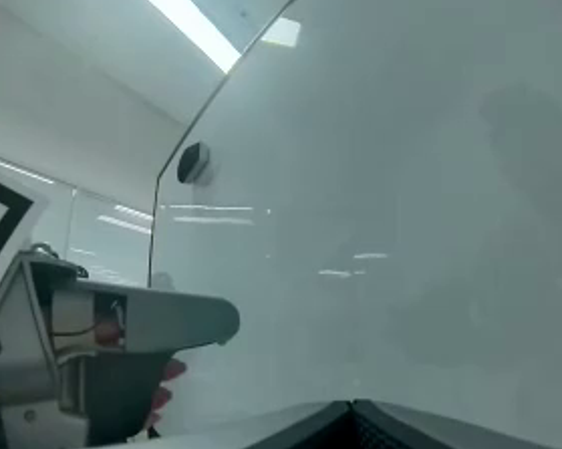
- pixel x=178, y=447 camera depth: 7 cm
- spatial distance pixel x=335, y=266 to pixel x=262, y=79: 38 cm
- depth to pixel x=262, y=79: 52 cm
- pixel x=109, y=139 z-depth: 255 cm
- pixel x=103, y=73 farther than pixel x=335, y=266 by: 210 cm
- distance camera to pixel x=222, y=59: 180 cm
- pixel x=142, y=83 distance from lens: 250 cm
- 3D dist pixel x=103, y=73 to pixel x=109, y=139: 56 cm
